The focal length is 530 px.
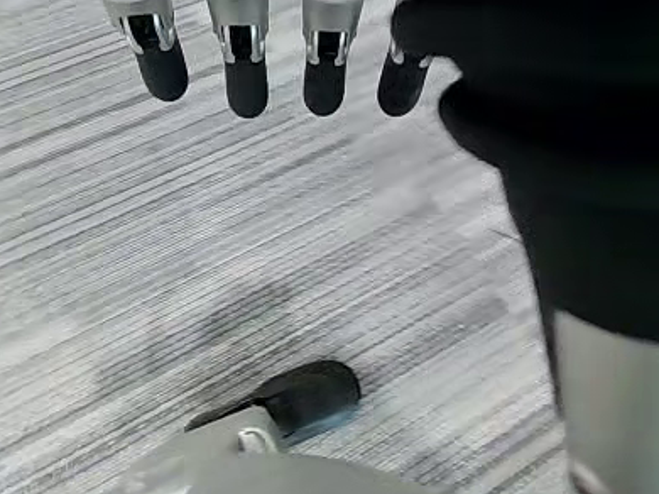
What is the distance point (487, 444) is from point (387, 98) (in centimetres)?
47.0

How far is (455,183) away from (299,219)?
0.19 metres

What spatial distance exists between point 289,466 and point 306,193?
0.45 m

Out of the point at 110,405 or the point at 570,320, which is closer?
the point at 570,320

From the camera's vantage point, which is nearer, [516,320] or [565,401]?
[565,401]

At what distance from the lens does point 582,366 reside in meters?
0.08

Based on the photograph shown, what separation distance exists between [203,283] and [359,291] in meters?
0.17

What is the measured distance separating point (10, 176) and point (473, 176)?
1.750 feet

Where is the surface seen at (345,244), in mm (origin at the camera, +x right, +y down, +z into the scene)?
(17, -3, 599)

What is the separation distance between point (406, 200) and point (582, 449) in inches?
21.68

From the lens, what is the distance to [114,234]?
55.6 centimetres

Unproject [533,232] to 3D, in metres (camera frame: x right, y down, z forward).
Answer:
(0.026, -0.002, 0.071)

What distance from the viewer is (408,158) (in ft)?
2.11

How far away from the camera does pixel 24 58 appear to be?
59.8cm

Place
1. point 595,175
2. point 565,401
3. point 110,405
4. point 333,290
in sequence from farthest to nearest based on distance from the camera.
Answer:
point 333,290 > point 110,405 > point 565,401 > point 595,175

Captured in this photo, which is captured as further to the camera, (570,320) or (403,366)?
(403,366)

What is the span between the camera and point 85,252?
0.55 m

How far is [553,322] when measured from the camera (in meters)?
0.08

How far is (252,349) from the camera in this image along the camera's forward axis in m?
0.55

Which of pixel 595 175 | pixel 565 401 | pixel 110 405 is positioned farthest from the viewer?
pixel 110 405

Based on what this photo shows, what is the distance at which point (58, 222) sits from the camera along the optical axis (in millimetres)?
549

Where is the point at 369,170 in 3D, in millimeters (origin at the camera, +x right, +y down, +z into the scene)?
(46, -92, 630)

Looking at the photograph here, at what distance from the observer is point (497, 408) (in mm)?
575
